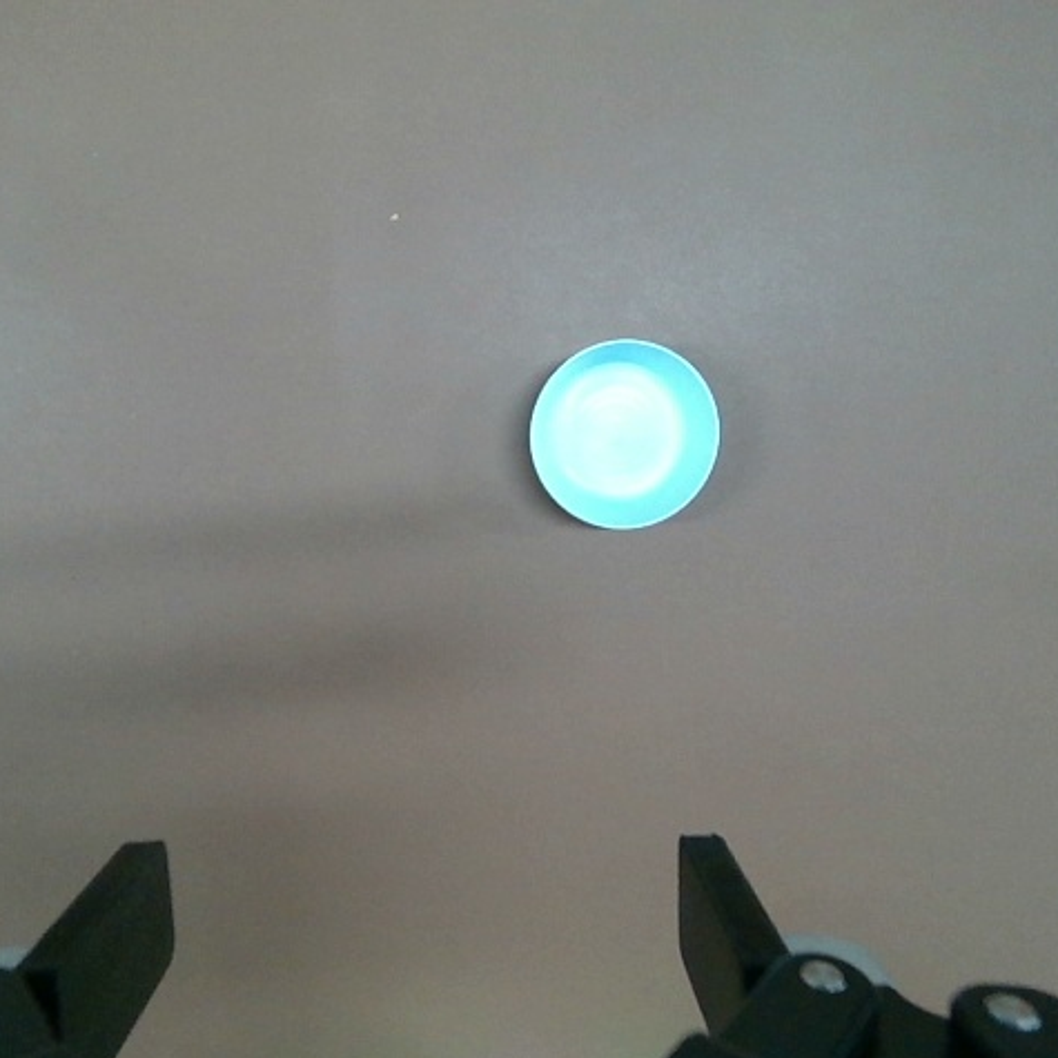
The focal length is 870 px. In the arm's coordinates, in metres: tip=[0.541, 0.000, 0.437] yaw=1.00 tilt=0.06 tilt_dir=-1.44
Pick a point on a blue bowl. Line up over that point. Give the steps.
Blue bowl: pixel (627, 435)
Going straight down, the gripper lands at: (491, 524)
Gap right in the picture ≈ 0.091 m
Gap up in the picture ≈ 0.061 m
Picture right, in the arm's axes = (cos(yaw), sin(yaw)) = (cos(1.00), sin(1.00)) = (0.540, 0.841)
Picture up, in the arm's axes = (-sin(yaw), cos(yaw)) = (-0.841, 0.540)
Move = gap right * picture right + gap up * picture up = 0.091 * (0.540, 0.841) + 0.061 * (-0.841, 0.540) = (-0.002, 0.109) m
New position = tip + move = (0.541, 0.000) + (-0.002, 0.109) = (0.539, 0.109) m
Distance to move = sqrt((-0.002)^2 + 0.109^2) = 0.109 m
Lined up before moving (within 0.02 m)? 0.109 >= 0.02, so no
